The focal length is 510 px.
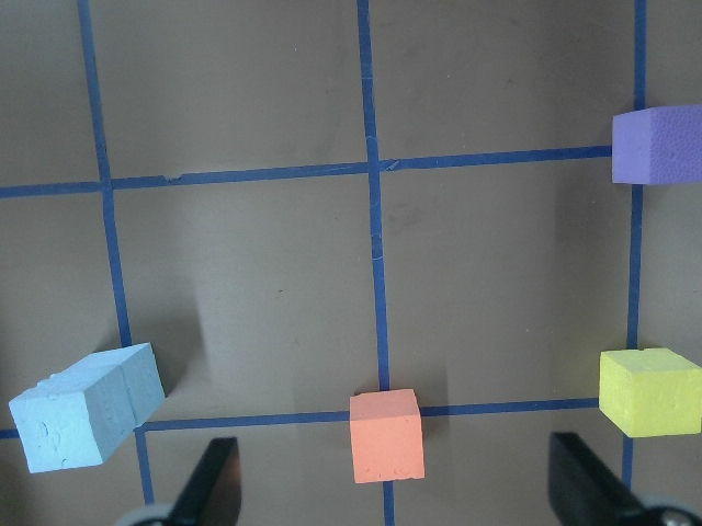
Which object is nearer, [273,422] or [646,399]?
[646,399]

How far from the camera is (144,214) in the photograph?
0.472 m

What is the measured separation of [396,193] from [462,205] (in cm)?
6.1

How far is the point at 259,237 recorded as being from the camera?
18.66 inches

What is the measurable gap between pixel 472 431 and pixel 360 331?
0.150 metres

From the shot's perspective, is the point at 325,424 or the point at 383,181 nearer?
the point at 383,181

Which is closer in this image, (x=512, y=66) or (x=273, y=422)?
(x=512, y=66)

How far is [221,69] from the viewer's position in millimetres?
449

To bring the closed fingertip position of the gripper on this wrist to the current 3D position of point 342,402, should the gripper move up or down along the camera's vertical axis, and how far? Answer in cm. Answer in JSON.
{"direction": "down", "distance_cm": 8.0}

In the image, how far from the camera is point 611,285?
1.564 feet

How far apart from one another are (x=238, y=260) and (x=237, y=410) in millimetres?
151

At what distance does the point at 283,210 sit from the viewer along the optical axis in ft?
1.540

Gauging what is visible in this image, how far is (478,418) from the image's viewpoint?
0.501 m

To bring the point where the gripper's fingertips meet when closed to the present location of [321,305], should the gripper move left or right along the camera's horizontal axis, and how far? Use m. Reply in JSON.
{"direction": "left", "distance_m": 0.042}

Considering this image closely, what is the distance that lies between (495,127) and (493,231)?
0.093m

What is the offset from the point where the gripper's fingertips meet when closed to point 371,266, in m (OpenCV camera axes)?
(0.005, -0.054, 0.317)

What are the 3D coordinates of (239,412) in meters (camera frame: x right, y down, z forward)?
(-0.112, 0.148, 0.504)

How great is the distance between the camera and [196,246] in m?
0.476

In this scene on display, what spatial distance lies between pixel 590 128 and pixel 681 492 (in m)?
0.377

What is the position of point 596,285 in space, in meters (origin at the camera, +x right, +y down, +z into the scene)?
(0.227, 0.021, 0.477)

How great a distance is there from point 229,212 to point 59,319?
198 millimetres

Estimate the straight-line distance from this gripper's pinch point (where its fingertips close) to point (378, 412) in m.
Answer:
0.300

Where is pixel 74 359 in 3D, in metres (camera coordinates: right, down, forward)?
(-0.273, 0.095, 0.498)

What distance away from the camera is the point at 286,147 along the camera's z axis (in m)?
0.459

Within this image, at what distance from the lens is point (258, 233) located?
0.473 meters
